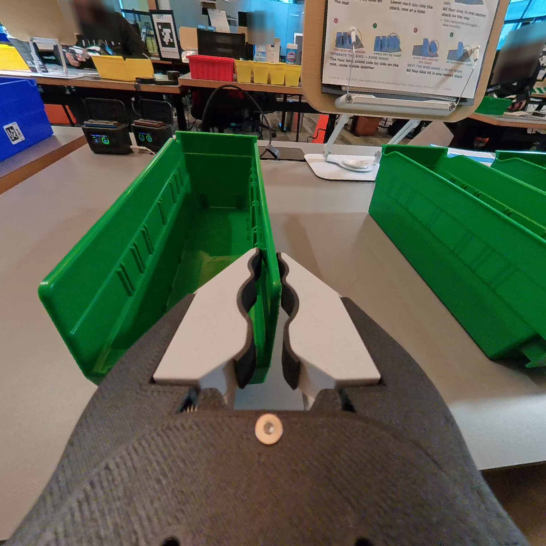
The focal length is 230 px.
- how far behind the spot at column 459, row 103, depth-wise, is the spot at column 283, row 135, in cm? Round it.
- Taking the spot at column 459, row 103 as the reference, the spot at column 283, row 135 is farther away by 327cm.
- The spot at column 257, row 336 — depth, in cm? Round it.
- Seen from the camera, the spot at column 257, row 336 lies at a depth of 16cm.
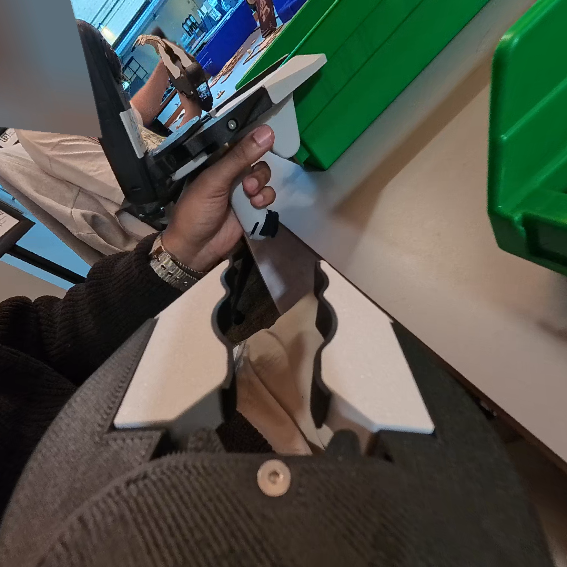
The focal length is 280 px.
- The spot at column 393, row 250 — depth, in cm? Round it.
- Seen from the camera, the spot at column 393, row 250 lies at a depth of 19cm.
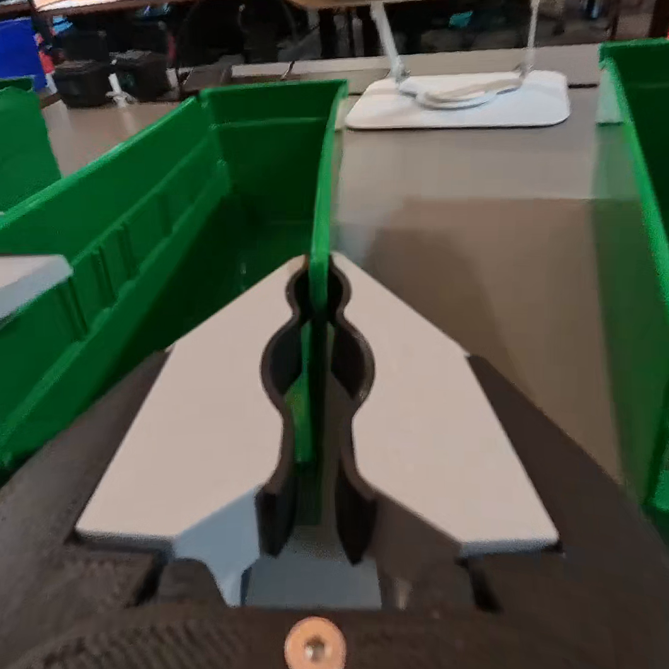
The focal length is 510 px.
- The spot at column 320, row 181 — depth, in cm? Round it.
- Seen from the camera, the spot at column 320, row 181 lies at a depth of 16cm.
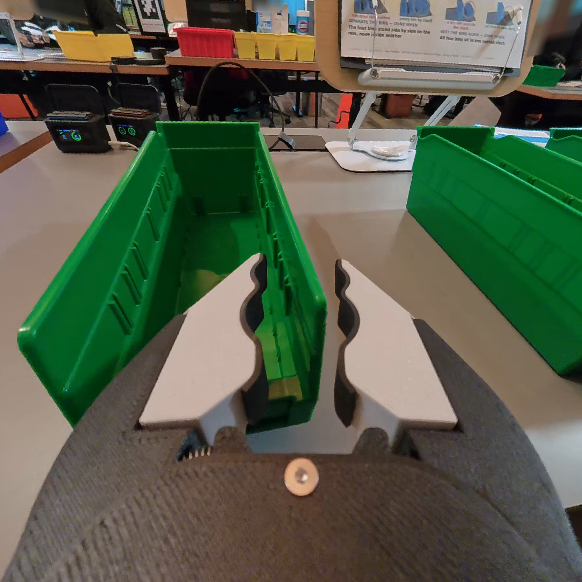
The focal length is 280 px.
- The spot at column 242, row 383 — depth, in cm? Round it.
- Seen from the camera, the spot at column 242, row 383 lies at a depth of 7cm.
